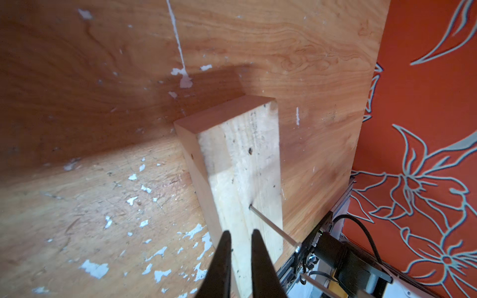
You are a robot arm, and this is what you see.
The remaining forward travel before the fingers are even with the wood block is 4.4 cm.
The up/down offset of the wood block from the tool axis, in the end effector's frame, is 4.0 cm up.
